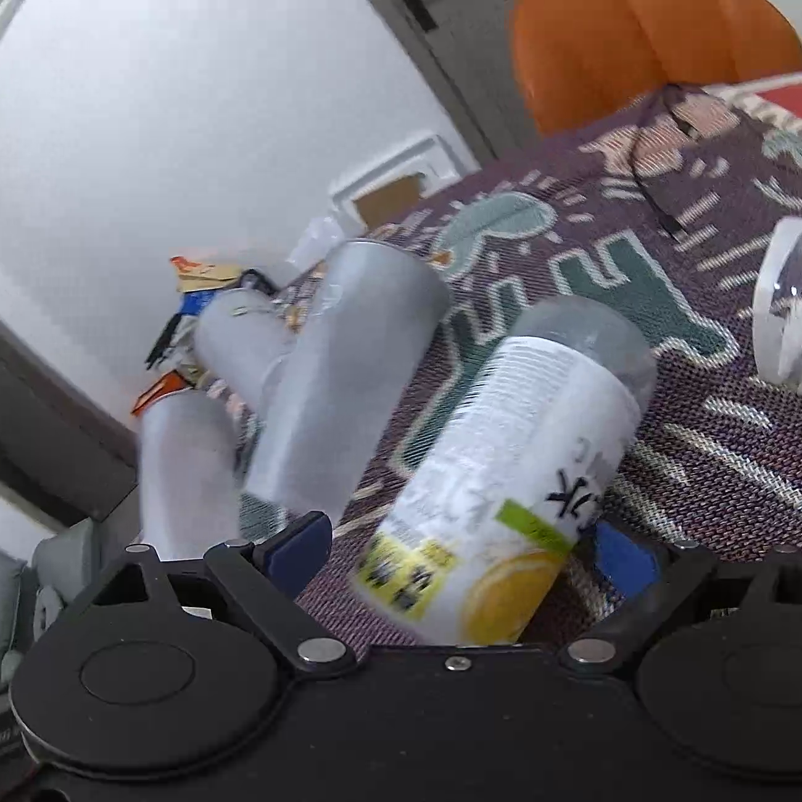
What would you say the width of the lemon label is?
1: 5 centimeters
2: 3 centimeters
=> 1: 5 centimeters
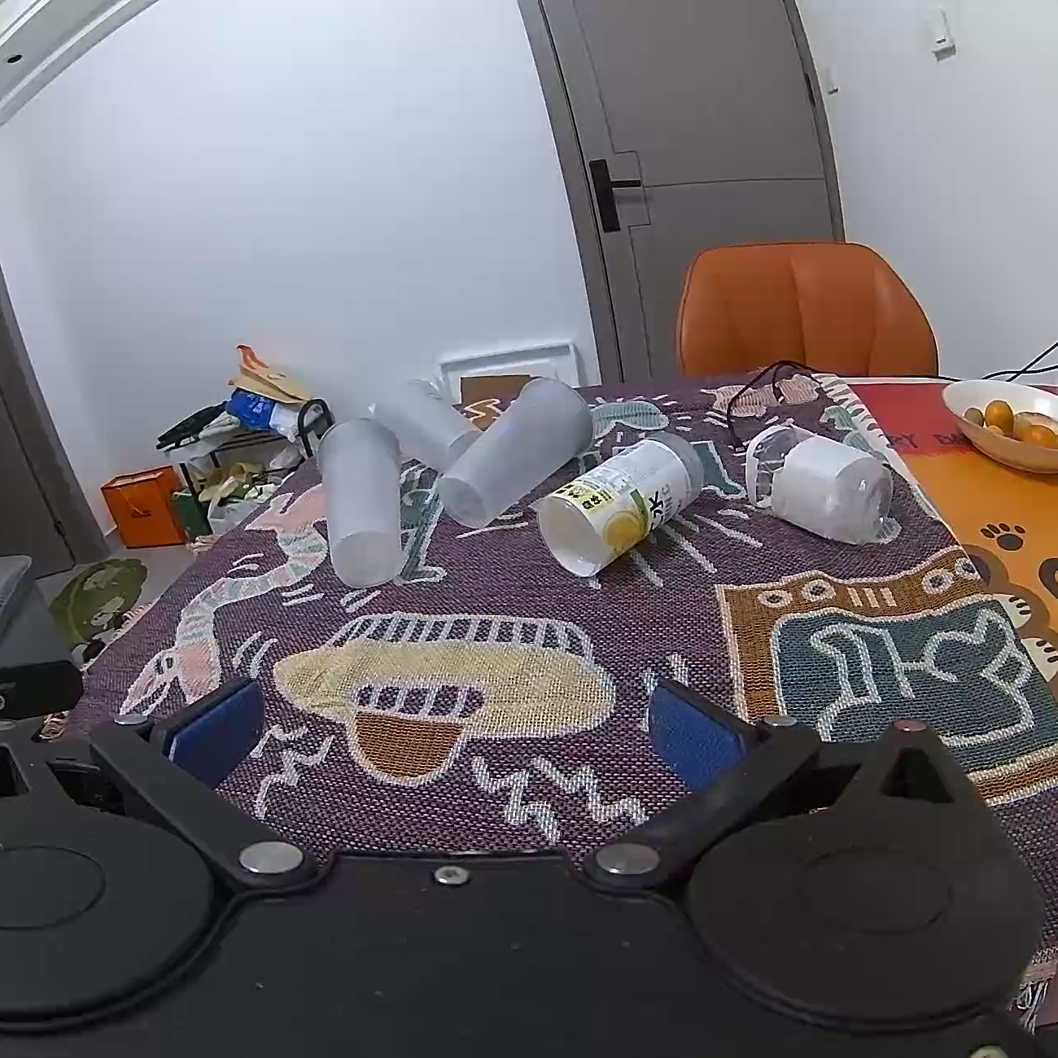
What would you say the width of the printed cup located at (622, 509) is?
1: 2 centimeters
2: 6 centimeters
3: 1 centimeter
4: 3 centimeters
=> 2: 6 centimeters
